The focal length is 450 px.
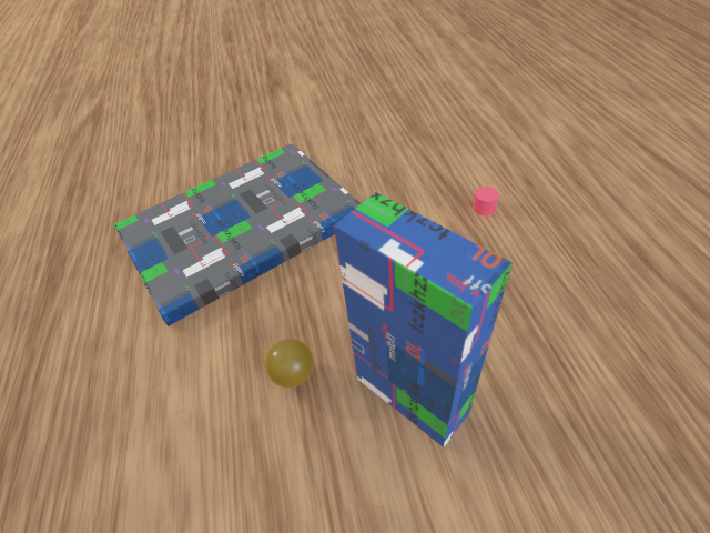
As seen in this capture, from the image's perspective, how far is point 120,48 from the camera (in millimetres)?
870

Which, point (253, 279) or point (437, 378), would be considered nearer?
point (437, 378)

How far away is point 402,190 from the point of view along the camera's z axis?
1.754 ft

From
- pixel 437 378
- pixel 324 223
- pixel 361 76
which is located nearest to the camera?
pixel 437 378

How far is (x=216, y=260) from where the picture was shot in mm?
461

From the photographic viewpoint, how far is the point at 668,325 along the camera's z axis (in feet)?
1.283

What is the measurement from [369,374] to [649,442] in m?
0.210

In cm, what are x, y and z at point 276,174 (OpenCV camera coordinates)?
(-9.5, -11.1, 54.6)

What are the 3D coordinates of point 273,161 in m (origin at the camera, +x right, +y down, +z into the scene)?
(-0.102, -0.131, 0.565)

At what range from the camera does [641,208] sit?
19.12 inches

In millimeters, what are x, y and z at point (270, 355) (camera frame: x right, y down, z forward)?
(-68, 71, 361)

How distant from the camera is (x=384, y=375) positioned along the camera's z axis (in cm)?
33.2

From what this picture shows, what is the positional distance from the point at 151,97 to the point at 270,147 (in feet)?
0.884

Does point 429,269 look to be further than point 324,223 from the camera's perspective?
No

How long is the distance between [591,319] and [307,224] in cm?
28.9

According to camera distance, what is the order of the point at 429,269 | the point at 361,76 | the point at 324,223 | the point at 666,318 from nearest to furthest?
the point at 429,269, the point at 666,318, the point at 324,223, the point at 361,76

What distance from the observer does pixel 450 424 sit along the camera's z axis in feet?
1.027

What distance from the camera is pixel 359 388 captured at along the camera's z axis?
0.375 metres

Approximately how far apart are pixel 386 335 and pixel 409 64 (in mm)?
589

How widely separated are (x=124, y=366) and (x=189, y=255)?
0.406 ft

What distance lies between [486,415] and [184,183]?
1.470 ft

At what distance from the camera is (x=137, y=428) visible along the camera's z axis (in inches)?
14.46

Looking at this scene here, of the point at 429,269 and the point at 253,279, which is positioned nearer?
the point at 429,269
